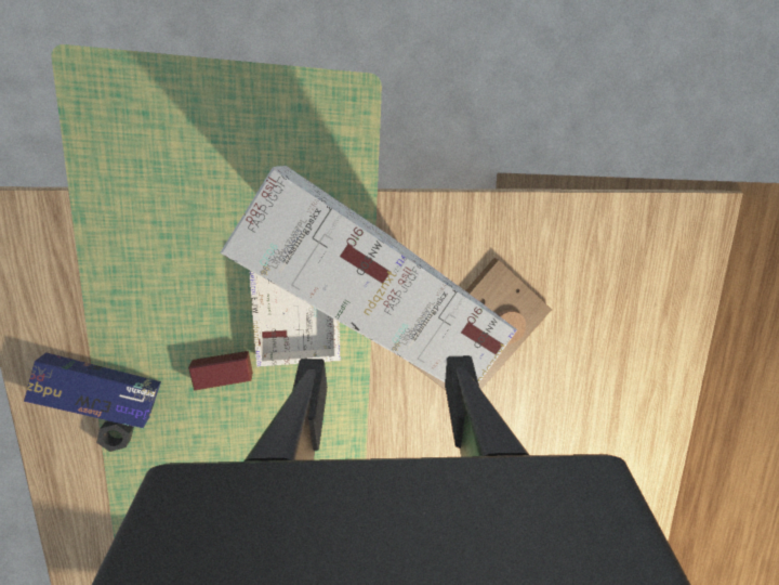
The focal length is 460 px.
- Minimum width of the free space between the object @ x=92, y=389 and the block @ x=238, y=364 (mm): 32
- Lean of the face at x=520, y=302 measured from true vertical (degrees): 90
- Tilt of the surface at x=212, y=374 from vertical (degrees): 90
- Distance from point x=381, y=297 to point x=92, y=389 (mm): 346
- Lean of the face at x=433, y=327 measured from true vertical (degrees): 90
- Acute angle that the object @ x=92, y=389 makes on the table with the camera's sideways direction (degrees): 23
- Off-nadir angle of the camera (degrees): 19
